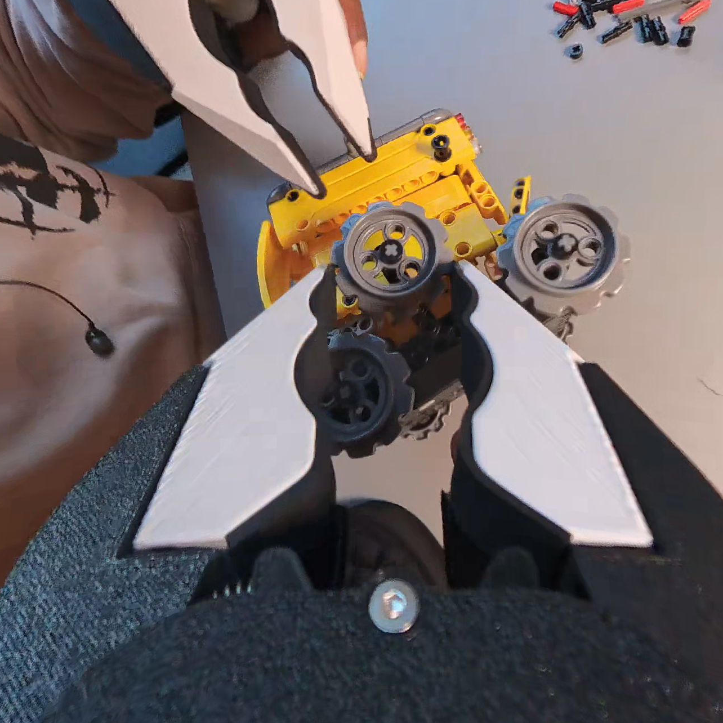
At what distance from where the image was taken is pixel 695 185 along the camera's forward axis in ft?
0.71

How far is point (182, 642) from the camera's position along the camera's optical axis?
0.05 meters

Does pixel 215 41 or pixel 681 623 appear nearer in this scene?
pixel 681 623

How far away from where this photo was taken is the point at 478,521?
76mm

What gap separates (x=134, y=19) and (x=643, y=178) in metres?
0.25

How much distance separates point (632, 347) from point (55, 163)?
417mm

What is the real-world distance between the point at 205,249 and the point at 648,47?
0.36 meters

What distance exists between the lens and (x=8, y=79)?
34.7cm

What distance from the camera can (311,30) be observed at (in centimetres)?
14.6

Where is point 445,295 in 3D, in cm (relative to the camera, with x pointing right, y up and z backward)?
(3.0, 2.5, -15.7)

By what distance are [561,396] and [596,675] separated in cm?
4.6

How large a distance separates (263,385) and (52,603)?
4.2cm

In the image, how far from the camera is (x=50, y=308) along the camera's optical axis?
30.5 centimetres

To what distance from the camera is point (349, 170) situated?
0.18 meters

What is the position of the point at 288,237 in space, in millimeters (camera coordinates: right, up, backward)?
(-29, 53, -186)

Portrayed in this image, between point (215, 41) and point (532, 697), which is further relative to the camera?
point (215, 41)

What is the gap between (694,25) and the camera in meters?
0.22

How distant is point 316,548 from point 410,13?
36.9 cm

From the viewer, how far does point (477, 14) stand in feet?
0.90

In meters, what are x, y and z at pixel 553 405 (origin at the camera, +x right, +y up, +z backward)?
(0.036, -0.008, -0.082)

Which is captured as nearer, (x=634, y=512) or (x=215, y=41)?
(x=634, y=512)
